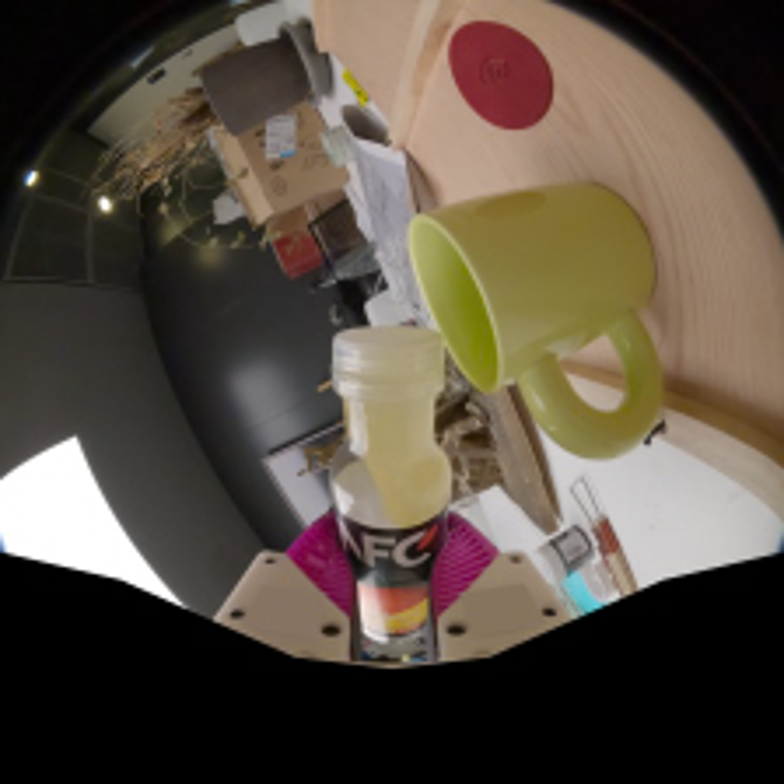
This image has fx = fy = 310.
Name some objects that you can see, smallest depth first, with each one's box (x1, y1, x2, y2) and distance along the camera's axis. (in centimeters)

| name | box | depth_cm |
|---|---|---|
| yellow-green mug | [410, 182, 662, 458] | 7.9 |
| white paper sheet | [350, 136, 430, 326] | 33.3 |
| cardboard box | [214, 105, 350, 228] | 57.8 |
| red box | [273, 231, 322, 280] | 179.1 |

